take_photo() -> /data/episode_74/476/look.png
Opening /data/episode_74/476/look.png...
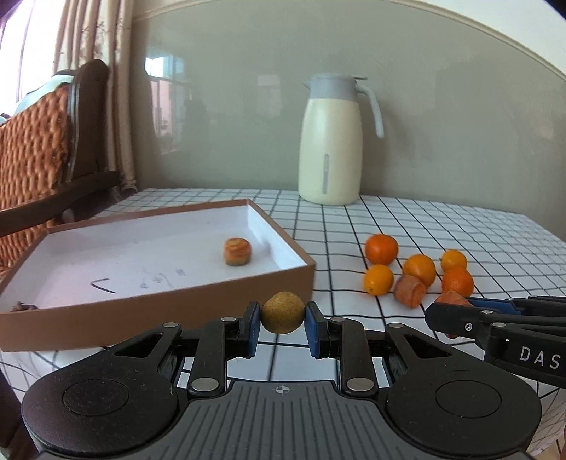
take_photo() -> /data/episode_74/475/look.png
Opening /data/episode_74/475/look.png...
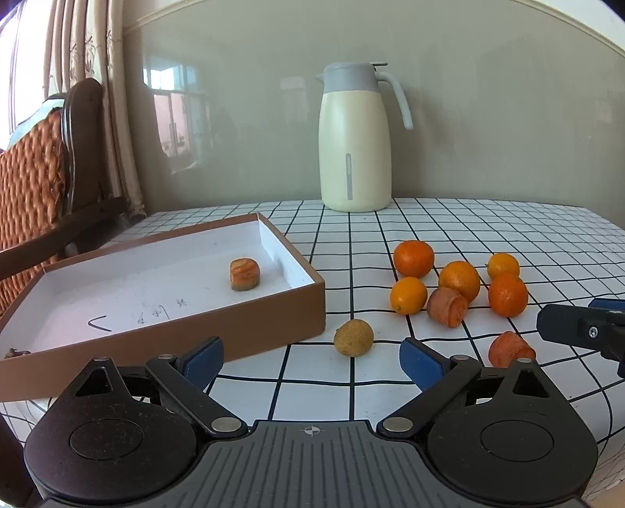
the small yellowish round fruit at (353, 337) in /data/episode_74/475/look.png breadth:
1.1 inches
